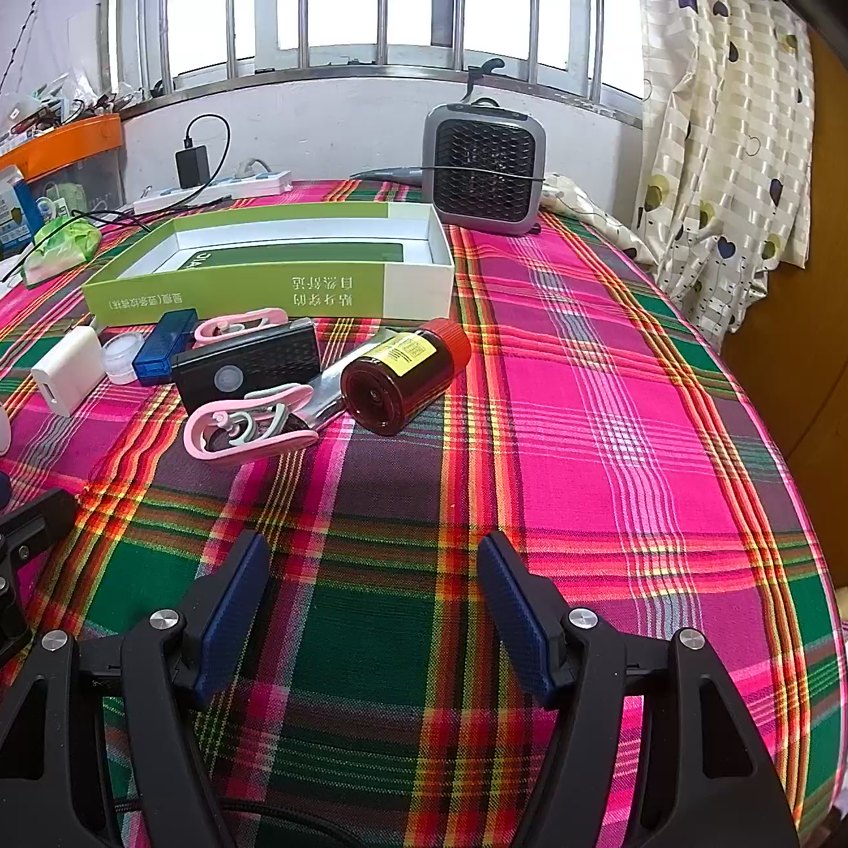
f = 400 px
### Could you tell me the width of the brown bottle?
2.9 cm

